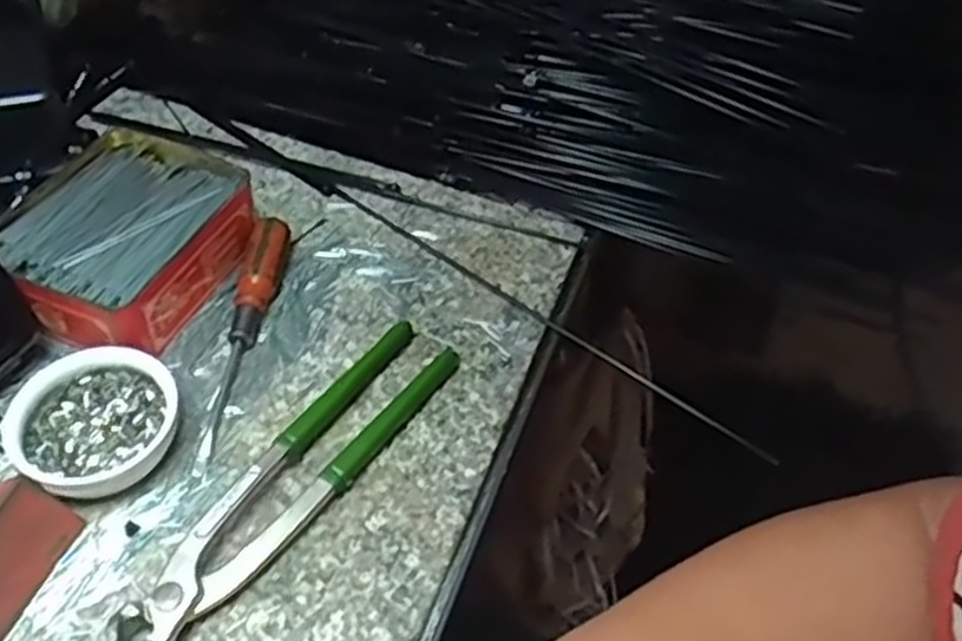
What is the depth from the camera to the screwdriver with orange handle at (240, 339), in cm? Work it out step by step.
Edges: (278, 219), (197, 475)
Actual size across the line of sight ≈ 14.1 cm
Size in the image = sqrt((278 - 197)^2 + (475 - 219)^2) = 269 px
Focal length ≈ 850 px
Depth = focal length * actual size / size in the image = 850 * 14.1 / 269 = 44.6 cm
